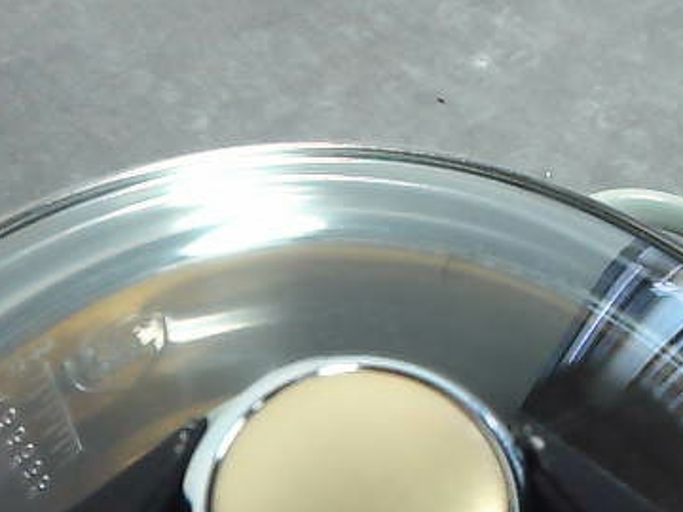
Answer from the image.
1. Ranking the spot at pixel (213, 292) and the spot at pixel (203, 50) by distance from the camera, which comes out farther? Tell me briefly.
The spot at pixel (203, 50) is farther.
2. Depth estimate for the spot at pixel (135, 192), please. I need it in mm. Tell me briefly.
Looks like 190 millimeters.
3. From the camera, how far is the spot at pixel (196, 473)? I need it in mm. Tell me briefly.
The spot at pixel (196, 473) sits about 110 millimeters away.
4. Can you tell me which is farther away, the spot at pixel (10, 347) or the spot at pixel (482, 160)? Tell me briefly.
The spot at pixel (482, 160) is further away.
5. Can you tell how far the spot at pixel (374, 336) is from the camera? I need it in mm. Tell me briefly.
Roughly 185 millimeters from the viewpoint.
